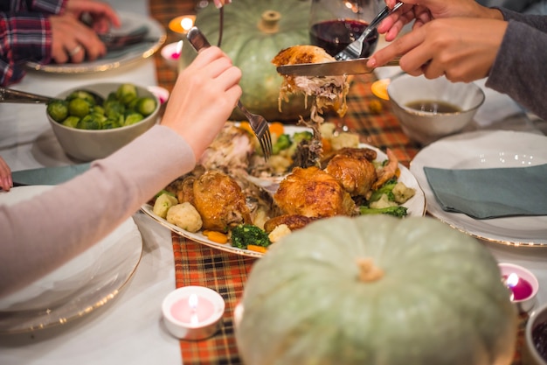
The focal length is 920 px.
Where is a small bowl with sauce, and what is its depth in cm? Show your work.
Pixel: (433, 106)
Edge pixels: (391, 105), (481, 104)
Apparent size = sqrt((481 - 391)^2 + (105 - 104)^2) = 90 px
Actual size ≈ 14.0 cm
Distance = focal length * actual size / apparent size = 920 * 14.0 / 90 = 143.1 cm
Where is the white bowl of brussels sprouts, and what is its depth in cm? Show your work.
Pixel: (101, 118)
Edge pixels: (53, 129), (159, 103)
Apparent size = sqrt((159 - 53)^2 + (129 - 103)^2) = 109 px
Actual size ≈ 15.8 cm
Distance = focal length * actual size / apparent size = 920 * 15.8 / 109 = 133.4 cm
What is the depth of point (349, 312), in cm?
85.8
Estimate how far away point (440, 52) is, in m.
1.126
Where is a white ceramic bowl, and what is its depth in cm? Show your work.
Pixel: (100, 136)
Edge pixels: (60, 144), (159, 105)
Apparent size = sqrt((159 - 60)^2 + (144 - 105)^2) = 106 px
Actual size ≈ 15.2 cm
Distance = focal length * actual size / apparent size = 920 * 15.2 / 106 = 131.9 cm
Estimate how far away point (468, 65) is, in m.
1.129
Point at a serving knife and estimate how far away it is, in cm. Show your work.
Pixel: (330, 67)
Edge pixels: (277, 71), (398, 64)
Apparent size = sqrt((398 - 277)^2 + (71 - 64)^2) = 121 px
Actual size ≈ 15.3 cm
Distance = focal length * actual size / apparent size = 920 * 15.3 / 121 = 116.3 cm
